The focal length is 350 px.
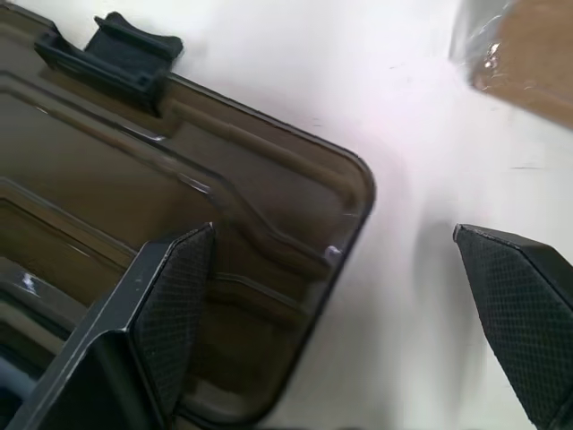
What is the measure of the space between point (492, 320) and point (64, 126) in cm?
13.5

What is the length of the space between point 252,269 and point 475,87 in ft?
0.326

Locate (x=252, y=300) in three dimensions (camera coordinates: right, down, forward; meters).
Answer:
(-0.008, 0.023, 0.094)

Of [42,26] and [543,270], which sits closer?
[543,270]

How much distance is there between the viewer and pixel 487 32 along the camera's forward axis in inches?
5.15

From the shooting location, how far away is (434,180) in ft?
0.363

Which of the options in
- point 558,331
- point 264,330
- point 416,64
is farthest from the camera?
point 416,64

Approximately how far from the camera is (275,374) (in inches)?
3.44

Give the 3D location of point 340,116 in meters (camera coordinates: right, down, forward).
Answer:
(0.018, -0.031, 0.114)

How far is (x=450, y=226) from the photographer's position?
0.349 ft

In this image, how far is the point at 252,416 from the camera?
3.23 inches

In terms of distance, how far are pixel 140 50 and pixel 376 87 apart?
80mm

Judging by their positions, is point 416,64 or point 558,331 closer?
point 558,331

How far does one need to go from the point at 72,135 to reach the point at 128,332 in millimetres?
83

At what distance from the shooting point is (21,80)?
0.389 feet

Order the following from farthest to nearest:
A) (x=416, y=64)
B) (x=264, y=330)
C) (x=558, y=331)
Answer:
1. (x=416, y=64)
2. (x=264, y=330)
3. (x=558, y=331)

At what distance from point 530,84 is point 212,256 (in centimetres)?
12.2

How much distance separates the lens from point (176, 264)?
72 millimetres

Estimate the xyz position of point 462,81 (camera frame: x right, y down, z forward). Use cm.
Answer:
(6.2, -4.7, 12.3)

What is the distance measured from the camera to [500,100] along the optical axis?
122mm

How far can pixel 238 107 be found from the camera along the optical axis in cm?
11.2

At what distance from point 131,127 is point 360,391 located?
10.3 cm
